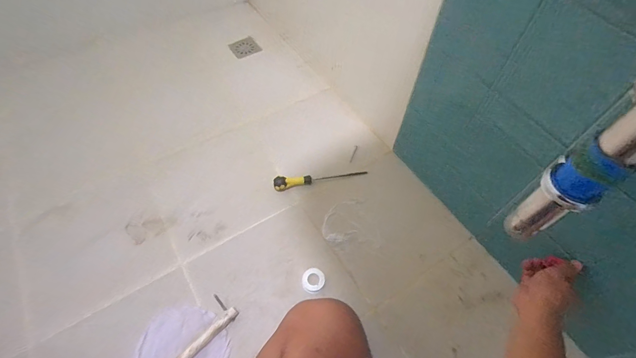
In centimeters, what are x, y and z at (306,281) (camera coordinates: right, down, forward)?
(-2.4, 21.9, 69.3)

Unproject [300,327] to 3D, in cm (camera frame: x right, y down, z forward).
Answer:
(-2.8, 23.5, 51.5)

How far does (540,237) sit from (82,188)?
3.739ft

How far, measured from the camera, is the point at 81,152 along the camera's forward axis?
69.3cm

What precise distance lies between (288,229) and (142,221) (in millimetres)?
369

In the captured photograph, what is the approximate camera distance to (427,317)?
0.679 metres

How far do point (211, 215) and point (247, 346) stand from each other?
12.33 inches

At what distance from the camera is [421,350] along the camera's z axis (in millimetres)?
642

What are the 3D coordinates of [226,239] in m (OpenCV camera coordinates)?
(-0.218, 0.144, 0.771)

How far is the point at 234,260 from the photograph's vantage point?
733mm

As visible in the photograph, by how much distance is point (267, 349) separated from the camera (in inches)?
20.95

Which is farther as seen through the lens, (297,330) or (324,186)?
(324,186)

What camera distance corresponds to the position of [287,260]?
726mm

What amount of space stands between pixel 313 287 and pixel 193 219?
349mm

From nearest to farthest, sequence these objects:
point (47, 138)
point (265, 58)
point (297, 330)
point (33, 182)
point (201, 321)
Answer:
point (297, 330) < point (47, 138) < point (201, 321) < point (33, 182) < point (265, 58)

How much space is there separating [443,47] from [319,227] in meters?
0.463

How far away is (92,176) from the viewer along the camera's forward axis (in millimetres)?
863

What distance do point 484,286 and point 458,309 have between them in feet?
0.256

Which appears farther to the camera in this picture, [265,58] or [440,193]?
[265,58]

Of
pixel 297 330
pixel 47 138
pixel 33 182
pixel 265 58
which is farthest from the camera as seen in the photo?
pixel 265 58

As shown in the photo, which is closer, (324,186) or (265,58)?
(324,186)

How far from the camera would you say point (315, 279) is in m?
0.695

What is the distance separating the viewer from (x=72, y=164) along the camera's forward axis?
760 mm
